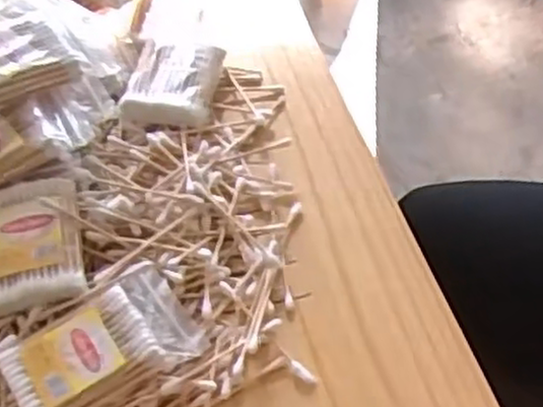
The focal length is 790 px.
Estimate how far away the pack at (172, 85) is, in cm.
51.5
